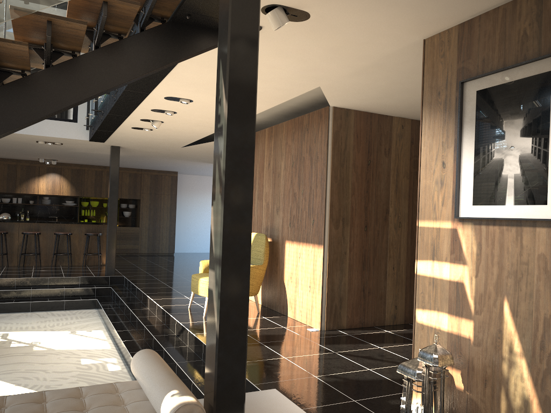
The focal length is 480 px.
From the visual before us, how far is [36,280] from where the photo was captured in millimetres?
9167

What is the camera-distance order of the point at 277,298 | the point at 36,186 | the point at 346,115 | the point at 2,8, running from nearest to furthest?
the point at 2,8 < the point at 346,115 < the point at 277,298 < the point at 36,186

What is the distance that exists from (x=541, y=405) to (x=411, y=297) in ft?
12.1

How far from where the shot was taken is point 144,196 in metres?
15.0

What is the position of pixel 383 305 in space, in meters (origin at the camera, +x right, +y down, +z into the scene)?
(1.38, 1.18, 6.09)

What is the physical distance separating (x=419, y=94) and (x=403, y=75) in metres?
0.73

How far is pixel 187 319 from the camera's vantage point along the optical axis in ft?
19.9

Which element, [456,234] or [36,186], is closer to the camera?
[456,234]

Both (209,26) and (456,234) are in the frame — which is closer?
(456,234)

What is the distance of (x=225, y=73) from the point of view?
252 centimetres

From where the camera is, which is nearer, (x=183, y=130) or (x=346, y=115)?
(x=346, y=115)

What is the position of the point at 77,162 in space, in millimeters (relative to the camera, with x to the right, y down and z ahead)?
(-5708, -1451, 13736)

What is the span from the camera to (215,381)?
8.17ft

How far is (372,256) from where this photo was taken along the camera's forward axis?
5999mm

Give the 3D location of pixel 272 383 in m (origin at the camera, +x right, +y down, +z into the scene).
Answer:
(-0.03, 1.37, 3.82)

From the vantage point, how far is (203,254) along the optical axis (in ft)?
52.3

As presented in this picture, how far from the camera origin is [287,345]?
16.4 feet

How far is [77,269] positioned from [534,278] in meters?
10.0

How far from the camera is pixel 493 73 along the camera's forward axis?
294cm

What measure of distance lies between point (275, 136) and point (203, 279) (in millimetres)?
2327

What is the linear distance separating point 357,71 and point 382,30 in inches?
37.4

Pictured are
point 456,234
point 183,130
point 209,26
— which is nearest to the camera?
point 456,234

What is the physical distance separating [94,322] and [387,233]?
16.7 ft
